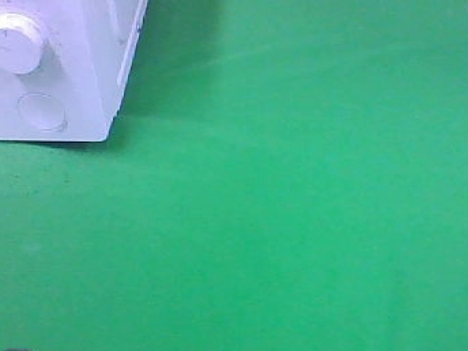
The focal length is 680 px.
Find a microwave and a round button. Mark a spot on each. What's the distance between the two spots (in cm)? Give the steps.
Microwave: pixel (10, 22), depth ≈ 44.4 cm
Round button: pixel (40, 110), depth ≈ 50.6 cm
Gap in the image plane ≈ 4.7 cm
Depth gap = 50.6 − 44.4 = 6.2 cm
Straight-line distance = √(gap in the image plane² + depth gap²) = √(4.7² + 6.2²) = 7.8 cm
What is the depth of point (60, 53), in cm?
46.9
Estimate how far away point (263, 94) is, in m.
0.593
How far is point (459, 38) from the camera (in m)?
0.647
